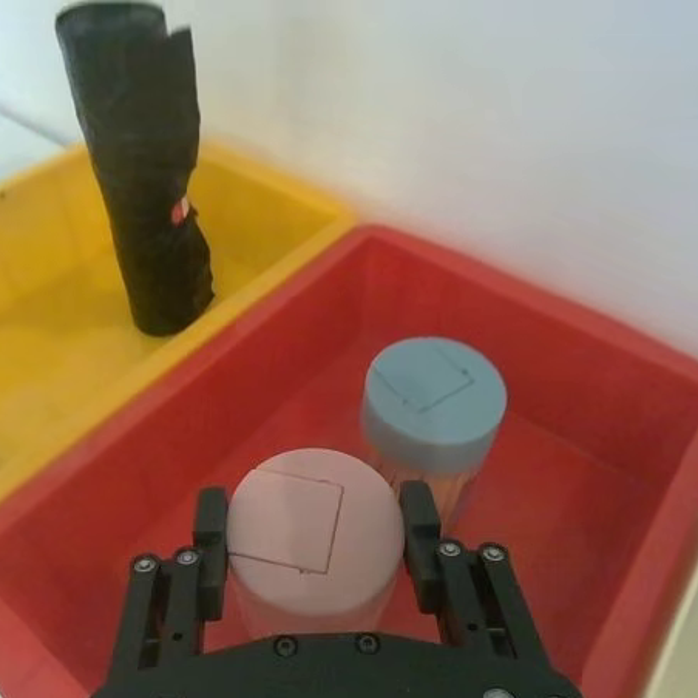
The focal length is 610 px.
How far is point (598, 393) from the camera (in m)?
0.265
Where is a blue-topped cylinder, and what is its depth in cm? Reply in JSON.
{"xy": [431, 408], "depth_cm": 20.7}
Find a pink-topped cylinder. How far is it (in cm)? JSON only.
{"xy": [309, 535], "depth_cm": 16.5}
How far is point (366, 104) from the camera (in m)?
0.293
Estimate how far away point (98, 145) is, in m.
0.257
